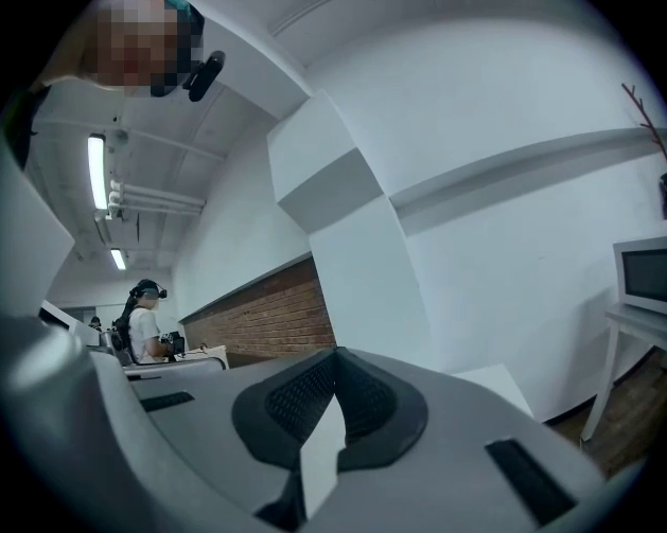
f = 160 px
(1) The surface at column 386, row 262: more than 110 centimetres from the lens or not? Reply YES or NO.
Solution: NO
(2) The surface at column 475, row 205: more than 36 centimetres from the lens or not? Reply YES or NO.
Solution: YES
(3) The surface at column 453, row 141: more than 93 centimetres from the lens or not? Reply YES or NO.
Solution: NO
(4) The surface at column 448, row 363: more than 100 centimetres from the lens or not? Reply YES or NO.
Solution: NO
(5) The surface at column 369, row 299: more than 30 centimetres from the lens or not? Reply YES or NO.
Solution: YES
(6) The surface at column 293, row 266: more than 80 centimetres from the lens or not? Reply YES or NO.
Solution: YES
